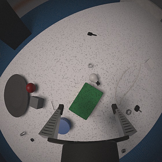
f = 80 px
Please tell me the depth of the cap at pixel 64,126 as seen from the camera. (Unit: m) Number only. 0.213
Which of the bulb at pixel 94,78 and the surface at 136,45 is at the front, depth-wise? bulb at pixel 94,78
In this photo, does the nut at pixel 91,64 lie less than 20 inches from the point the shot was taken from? yes
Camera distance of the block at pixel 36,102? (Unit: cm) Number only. 22.1
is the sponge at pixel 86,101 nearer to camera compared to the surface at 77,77 yes
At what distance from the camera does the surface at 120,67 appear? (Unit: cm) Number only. 26.7
